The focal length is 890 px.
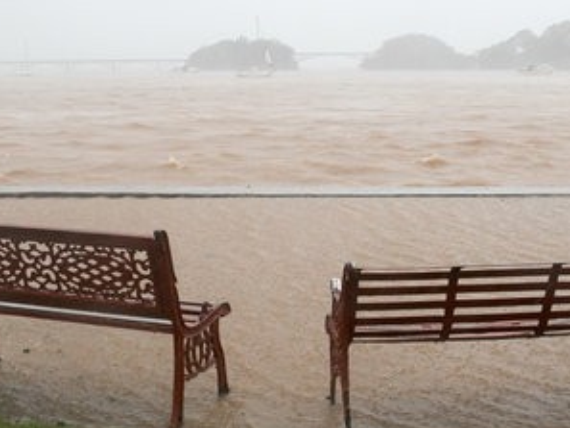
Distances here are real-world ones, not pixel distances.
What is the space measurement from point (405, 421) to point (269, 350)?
1590 mm

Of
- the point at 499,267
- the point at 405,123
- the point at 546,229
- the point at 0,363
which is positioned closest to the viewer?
the point at 499,267

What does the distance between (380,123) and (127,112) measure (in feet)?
48.5

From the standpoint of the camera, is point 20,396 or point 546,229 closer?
point 20,396

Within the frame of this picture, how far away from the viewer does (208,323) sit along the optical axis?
5.40m

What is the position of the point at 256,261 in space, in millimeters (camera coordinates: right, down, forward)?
(-303, 507, 9388)

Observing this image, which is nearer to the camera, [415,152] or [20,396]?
[20,396]

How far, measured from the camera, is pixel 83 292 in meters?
5.24

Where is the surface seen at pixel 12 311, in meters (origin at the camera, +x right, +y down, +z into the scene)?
(-1.68, 0.60, 5.51)

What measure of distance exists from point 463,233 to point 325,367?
478cm

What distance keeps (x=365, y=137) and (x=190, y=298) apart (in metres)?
20.3

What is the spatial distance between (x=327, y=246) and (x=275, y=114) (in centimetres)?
3179

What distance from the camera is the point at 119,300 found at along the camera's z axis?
517 cm

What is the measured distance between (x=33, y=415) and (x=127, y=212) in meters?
6.61

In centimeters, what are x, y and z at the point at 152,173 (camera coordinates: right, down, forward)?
(-278, -85, 1870)

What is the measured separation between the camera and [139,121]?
117ft

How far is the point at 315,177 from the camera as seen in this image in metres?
17.9

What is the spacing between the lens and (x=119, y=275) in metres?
5.12

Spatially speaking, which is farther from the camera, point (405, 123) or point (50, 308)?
point (405, 123)

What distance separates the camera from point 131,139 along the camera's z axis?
1089 inches

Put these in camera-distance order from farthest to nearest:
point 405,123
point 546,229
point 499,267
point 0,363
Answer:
point 405,123 → point 546,229 → point 0,363 → point 499,267

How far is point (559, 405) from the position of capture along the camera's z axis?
5.58m

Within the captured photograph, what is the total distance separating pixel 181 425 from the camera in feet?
17.2
